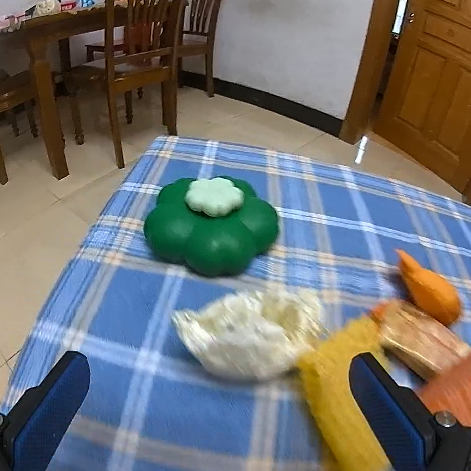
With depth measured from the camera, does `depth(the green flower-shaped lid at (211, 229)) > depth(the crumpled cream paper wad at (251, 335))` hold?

yes

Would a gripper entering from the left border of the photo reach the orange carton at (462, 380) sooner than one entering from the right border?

no

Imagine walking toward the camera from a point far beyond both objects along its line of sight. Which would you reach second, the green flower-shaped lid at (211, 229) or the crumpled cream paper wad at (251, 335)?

the crumpled cream paper wad

